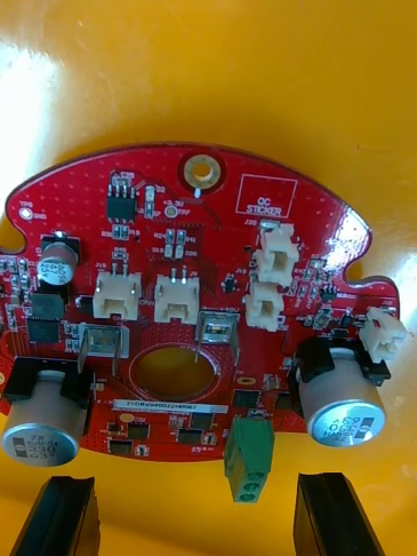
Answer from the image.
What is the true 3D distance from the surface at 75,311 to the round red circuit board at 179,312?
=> 2 cm
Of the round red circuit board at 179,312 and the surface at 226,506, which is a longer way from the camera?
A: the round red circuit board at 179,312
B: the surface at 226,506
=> B
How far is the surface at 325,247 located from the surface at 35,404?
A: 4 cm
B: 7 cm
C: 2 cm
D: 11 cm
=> B
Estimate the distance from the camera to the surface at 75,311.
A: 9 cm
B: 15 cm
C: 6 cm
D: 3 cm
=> A
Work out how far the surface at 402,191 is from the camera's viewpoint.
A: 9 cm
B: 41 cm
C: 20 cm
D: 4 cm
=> A
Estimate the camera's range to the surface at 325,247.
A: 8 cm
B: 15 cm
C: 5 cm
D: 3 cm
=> A
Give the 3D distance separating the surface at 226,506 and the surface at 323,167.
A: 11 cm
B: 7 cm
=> A
